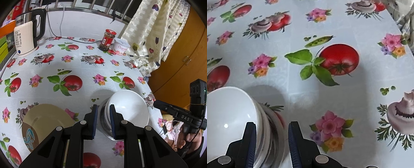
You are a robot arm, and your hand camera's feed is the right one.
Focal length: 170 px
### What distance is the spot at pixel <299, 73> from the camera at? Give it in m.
0.282

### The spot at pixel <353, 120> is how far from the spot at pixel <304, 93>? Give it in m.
0.084

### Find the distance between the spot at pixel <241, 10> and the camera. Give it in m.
0.459

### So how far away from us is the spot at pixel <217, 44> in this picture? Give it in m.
0.384

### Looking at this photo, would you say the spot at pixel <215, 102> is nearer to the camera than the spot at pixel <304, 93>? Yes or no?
Yes.

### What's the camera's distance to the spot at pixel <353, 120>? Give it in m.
0.222

